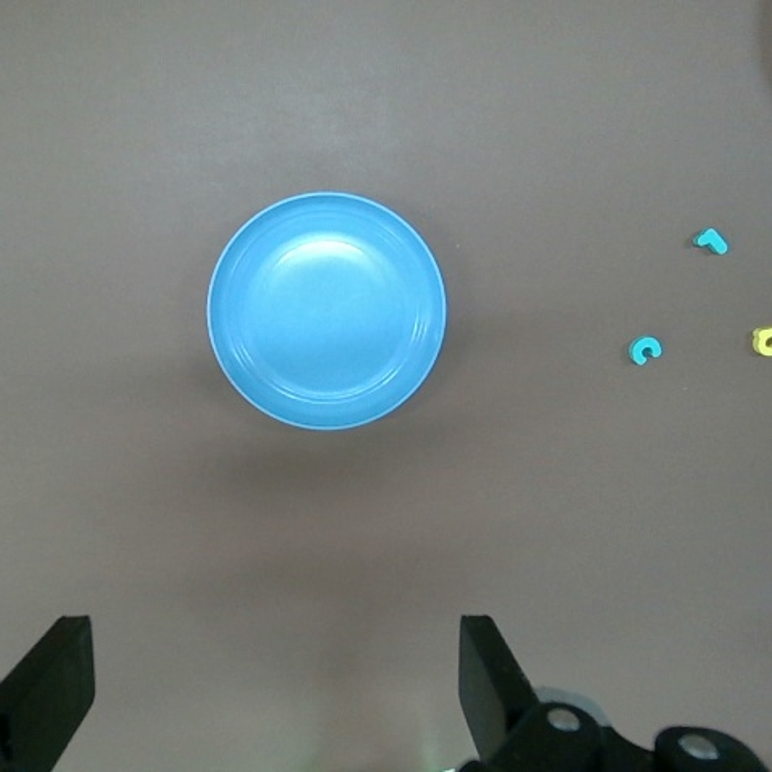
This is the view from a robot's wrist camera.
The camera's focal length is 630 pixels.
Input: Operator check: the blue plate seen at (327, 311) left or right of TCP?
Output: right
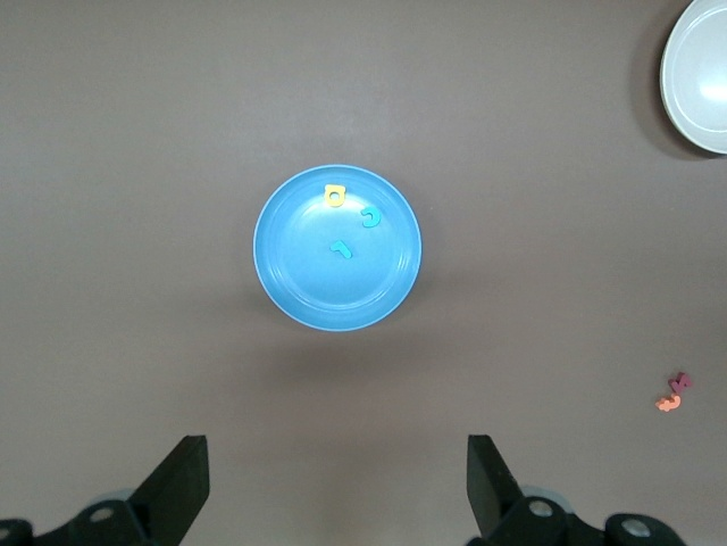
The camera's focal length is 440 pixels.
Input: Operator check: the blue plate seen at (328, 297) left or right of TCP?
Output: left
